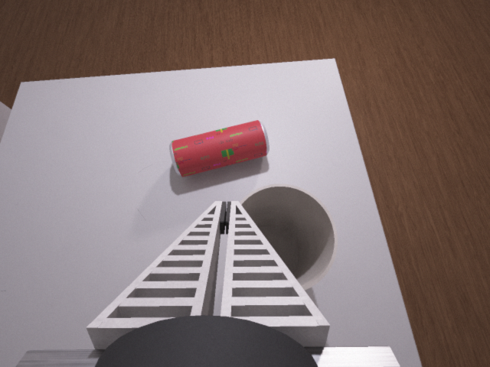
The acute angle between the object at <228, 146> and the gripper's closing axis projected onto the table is 15°.
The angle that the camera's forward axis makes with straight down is 22°.
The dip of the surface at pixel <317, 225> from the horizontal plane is 89°.
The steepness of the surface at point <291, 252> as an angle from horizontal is 0°.
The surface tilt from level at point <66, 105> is 0°.
